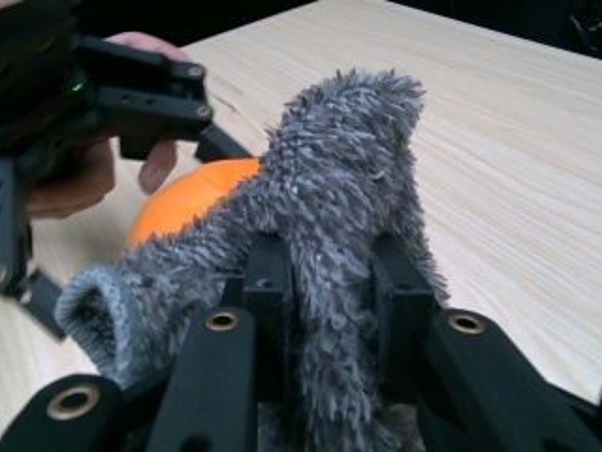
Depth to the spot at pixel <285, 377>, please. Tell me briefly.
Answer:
I'd say 7.5cm.
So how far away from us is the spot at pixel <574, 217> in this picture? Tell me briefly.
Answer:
Looks like 28.5cm.
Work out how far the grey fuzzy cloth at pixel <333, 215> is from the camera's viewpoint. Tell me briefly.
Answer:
It's 8.5cm away.
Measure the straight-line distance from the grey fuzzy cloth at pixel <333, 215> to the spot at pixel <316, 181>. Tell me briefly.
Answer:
roughly 0.8cm
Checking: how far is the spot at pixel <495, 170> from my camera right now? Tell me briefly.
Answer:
About 32.5cm from the camera.
